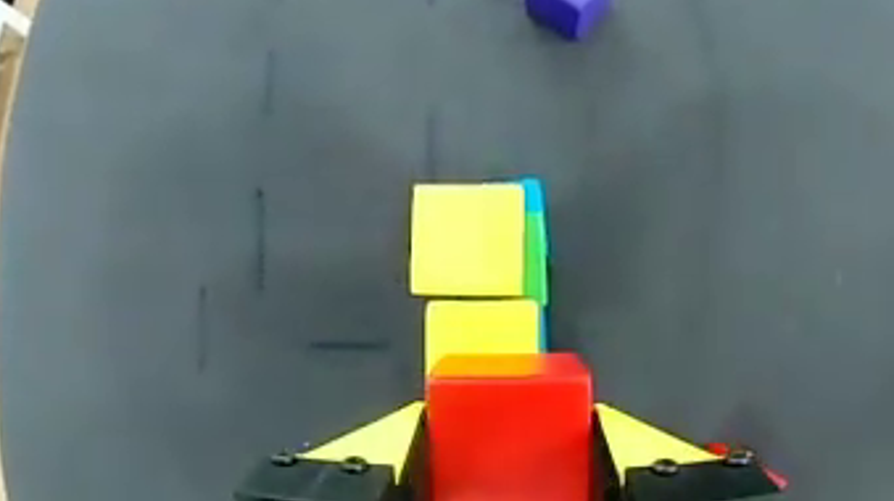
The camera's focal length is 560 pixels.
How far back from the lens is the yellow cubes? In centimeters, please. Answer: 15 centimeters.
How wide must the gripper open to fit around the yellow cubes? In centimeters, please. Answer: 3 centimeters.
